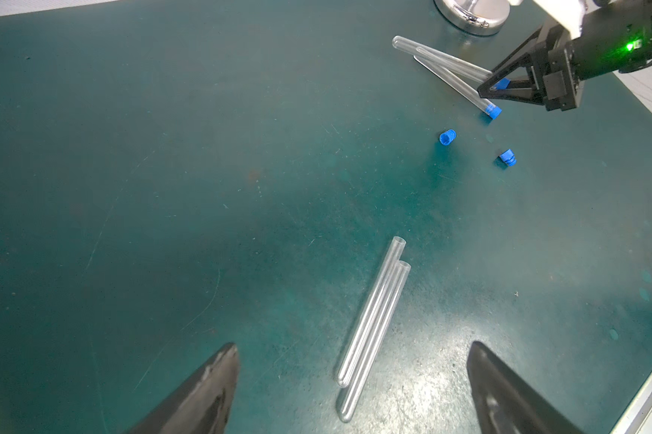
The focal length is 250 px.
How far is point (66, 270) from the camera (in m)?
0.228
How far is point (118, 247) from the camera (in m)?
0.242
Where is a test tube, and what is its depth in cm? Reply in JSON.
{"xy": [450, 78], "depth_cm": 40.9}
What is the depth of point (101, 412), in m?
0.201
